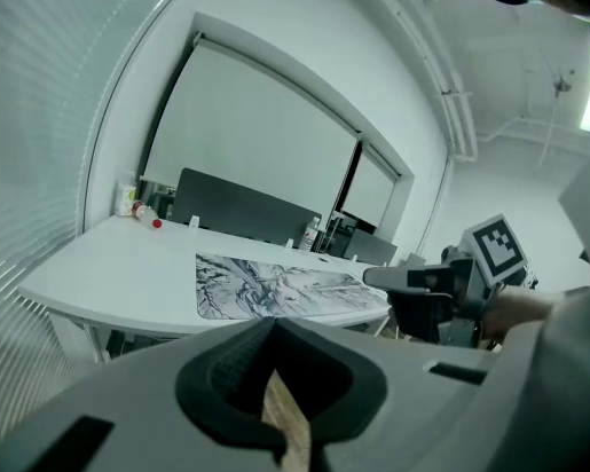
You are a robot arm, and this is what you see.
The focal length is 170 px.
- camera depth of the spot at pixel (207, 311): 30 centimetres
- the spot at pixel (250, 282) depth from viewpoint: 47 centimetres
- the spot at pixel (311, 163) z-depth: 110 centimetres
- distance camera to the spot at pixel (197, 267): 43 centimetres
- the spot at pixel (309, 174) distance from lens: 112 centimetres
